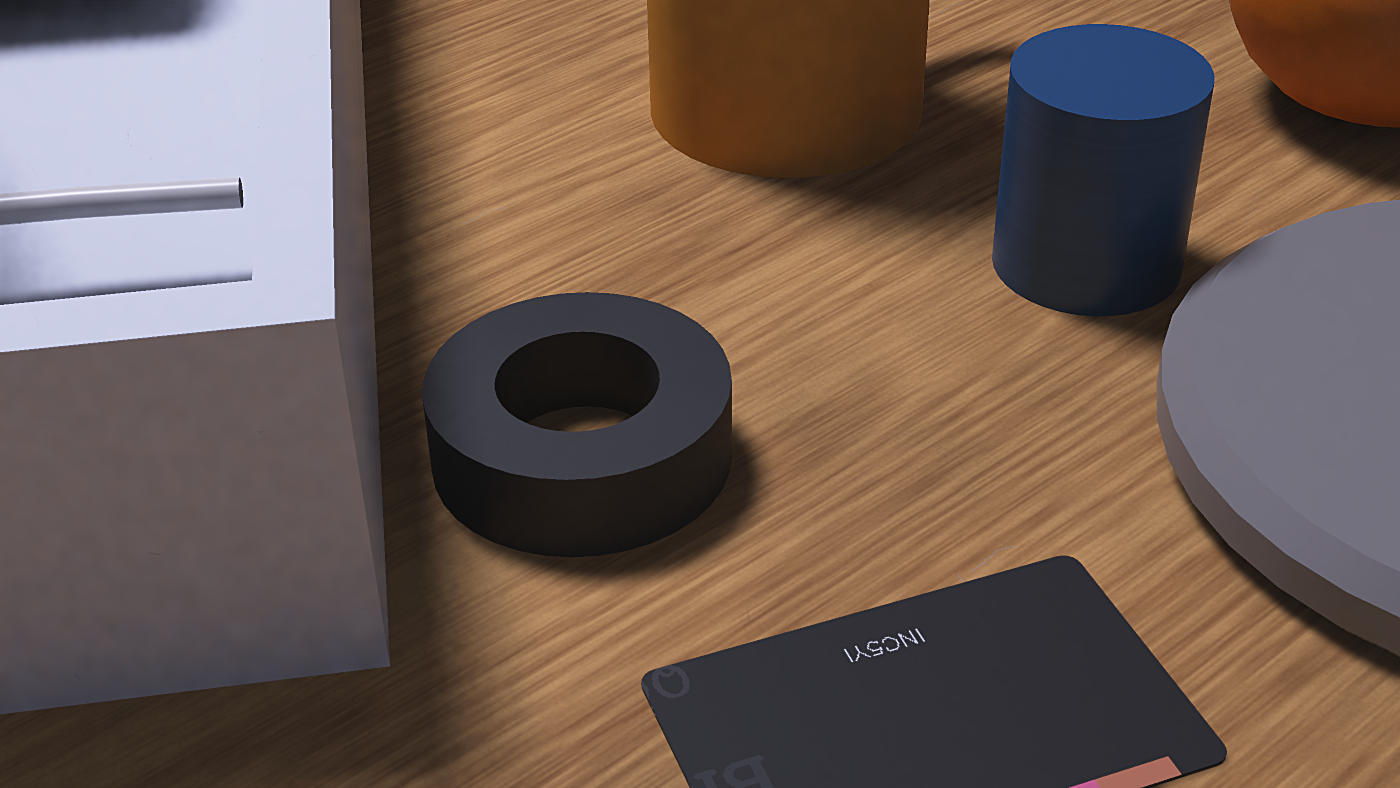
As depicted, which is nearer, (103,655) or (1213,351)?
(103,655)

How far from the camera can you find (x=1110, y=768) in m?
0.315

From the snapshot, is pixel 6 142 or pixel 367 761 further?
pixel 6 142

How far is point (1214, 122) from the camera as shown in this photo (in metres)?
0.484

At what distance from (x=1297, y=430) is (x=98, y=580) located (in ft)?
0.708

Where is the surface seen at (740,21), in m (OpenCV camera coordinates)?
(0.009, -0.086, 0.442)

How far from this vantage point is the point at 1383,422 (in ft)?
1.175

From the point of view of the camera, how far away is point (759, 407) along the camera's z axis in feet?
1.291

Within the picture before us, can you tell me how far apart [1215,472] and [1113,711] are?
0.055m

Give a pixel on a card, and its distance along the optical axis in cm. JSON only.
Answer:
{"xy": [940, 696], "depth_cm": 32.8}

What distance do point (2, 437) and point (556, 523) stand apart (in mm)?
102

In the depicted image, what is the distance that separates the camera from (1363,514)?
0.338 metres

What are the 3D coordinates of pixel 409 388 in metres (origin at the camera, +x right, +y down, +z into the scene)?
(-0.061, -0.001, 0.400)

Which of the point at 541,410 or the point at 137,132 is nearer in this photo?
the point at 541,410

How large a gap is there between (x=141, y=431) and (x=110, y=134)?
205 mm

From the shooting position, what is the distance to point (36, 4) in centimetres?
53.9

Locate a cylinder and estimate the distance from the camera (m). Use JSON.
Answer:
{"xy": [1100, 167], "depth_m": 0.395}

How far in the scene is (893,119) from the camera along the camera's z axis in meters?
0.467

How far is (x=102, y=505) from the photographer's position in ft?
1.001
